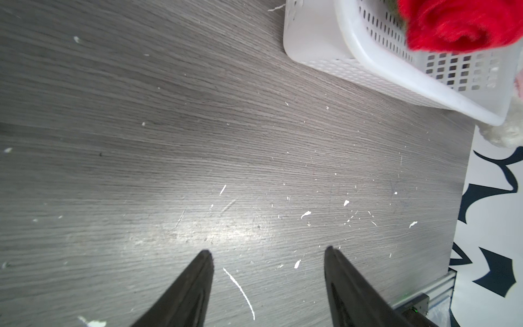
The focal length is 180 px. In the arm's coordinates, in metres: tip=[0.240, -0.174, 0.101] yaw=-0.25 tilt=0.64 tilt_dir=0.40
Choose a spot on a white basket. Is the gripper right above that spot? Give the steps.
White basket: at (478, 75)
Spot straight below the gripper: (216, 208)
Gap right in the picture ≈ 0.391 m
Gap up in the picture ≈ 0.150 m
Picture right, in the arm's axes = (cos(yaw), sin(yaw)) = (cos(-0.25), sin(-0.25)) = (0.969, -0.247)
Picture up, in the arm's axes = (-sin(yaw), cos(yaw)) = (0.247, 0.969)
Move = gap right × picture right + gap up × picture up = 0.391 × (0.969, -0.247) + 0.150 × (0.247, 0.969) = (0.416, 0.049) m
New position = tip + move = (0.240, -0.174) + (0.416, 0.049) = (0.656, -0.125) m
Distance to move = √(0.416² + 0.049²) = 0.419 m
Lined up (within 0.02 m)? 0.419 ≥ 0.02, so no
